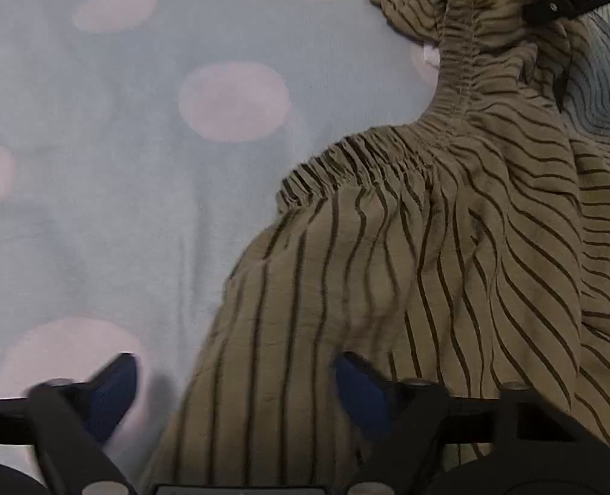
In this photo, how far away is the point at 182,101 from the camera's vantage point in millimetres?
273

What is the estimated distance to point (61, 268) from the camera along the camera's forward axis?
0.671 feet

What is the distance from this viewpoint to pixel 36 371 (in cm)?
17.7

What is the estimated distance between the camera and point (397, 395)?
0.102 m

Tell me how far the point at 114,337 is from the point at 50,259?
56 mm

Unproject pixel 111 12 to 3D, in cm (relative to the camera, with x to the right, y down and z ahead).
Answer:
(-15.4, -19.9, 31.9)

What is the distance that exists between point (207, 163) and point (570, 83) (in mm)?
262

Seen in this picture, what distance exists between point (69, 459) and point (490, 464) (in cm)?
7.1

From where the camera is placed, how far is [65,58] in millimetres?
285

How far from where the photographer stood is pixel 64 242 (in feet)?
0.695

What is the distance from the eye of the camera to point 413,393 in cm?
9.9

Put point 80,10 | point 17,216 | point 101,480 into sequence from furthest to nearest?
point 80,10 → point 17,216 → point 101,480

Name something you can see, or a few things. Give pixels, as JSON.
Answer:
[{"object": "gathered elastic waistband", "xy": [366, 158]}]

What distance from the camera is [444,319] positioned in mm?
185

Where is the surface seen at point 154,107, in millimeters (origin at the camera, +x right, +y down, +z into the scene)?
(-93, -89, 268)

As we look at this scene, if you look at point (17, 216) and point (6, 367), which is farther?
point (17, 216)

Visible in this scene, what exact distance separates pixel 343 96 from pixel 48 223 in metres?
0.202

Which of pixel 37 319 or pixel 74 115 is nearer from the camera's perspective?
pixel 37 319
